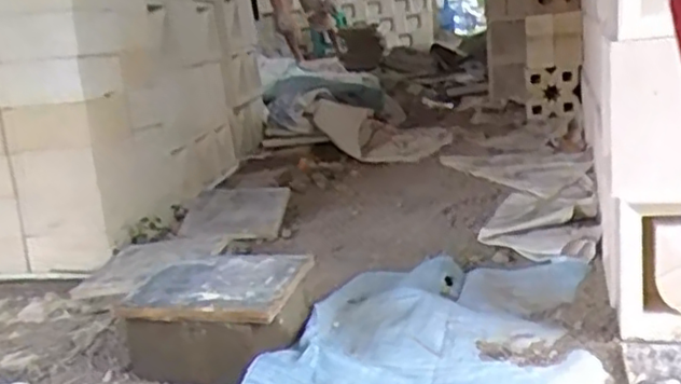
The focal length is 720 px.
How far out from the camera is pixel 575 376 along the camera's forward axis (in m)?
0.942

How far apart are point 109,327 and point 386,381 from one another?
0.569 metres

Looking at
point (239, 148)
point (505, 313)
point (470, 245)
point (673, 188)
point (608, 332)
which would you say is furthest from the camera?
point (239, 148)

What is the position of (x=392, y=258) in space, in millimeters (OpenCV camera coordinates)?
(115, 146, 1591)

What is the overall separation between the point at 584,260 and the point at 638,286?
31.8cm

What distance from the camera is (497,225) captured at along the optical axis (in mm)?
1674

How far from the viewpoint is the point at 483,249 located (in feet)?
4.879

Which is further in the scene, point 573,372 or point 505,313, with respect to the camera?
point 505,313

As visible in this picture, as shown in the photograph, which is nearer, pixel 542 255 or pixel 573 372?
pixel 573 372

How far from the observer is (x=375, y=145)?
2.904 meters

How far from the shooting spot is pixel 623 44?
948mm

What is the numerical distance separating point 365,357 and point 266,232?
791mm

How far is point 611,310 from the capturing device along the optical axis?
111.3cm

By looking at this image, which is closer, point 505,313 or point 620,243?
point 620,243

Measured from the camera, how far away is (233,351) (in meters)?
1.009

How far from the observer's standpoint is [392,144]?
2870 millimetres

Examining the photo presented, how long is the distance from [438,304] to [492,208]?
0.669 m

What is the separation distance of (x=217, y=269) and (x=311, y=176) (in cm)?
137.4

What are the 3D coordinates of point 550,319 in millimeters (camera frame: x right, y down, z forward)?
(326, 199, 1126)

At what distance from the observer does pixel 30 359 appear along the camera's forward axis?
117.6 centimetres

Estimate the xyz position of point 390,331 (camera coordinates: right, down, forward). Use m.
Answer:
(0.079, 0.220, 1.143)

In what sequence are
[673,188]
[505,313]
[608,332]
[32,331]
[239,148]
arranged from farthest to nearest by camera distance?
1. [239,148]
2. [32,331]
3. [505,313]
4. [608,332]
5. [673,188]

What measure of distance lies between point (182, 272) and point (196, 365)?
0.639 ft
